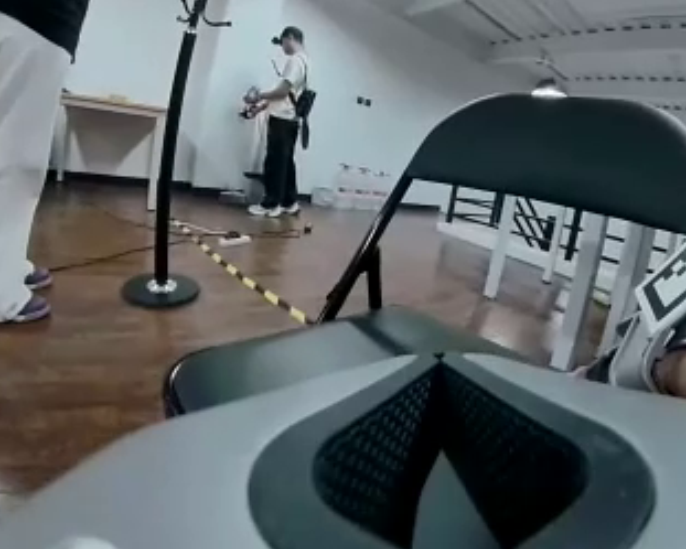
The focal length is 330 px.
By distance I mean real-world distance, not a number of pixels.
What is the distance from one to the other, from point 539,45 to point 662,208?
499.7 centimetres

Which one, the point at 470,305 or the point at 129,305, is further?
the point at 470,305

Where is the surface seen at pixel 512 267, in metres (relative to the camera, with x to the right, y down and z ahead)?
(1.316, -0.012, 2.402)

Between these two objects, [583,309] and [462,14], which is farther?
[462,14]

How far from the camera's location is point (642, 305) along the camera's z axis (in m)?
0.163

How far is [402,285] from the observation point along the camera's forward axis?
1.809m

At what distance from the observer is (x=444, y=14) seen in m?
3.581

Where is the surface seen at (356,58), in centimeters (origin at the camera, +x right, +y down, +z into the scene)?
(4.9, -253.7, 344.7)

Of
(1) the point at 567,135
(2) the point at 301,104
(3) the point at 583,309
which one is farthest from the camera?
(2) the point at 301,104

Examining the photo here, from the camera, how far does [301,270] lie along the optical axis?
1852mm

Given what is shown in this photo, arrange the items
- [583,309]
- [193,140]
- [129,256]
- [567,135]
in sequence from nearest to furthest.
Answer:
1. [567,135]
2. [583,309]
3. [129,256]
4. [193,140]

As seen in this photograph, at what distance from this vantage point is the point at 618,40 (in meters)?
2.511

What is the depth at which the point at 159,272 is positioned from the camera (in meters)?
1.312

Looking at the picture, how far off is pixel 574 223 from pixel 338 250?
1.948m

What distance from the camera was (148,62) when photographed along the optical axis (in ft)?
8.633

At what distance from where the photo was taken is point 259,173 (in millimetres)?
3393

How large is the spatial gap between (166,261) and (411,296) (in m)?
1.107

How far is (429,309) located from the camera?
1.549 m

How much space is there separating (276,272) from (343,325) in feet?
4.398

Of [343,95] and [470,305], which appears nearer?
[470,305]

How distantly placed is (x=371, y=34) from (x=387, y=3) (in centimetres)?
49.6

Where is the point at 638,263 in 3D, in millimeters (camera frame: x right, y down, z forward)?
(1115, 15, 970)

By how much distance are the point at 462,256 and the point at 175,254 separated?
196.4 centimetres
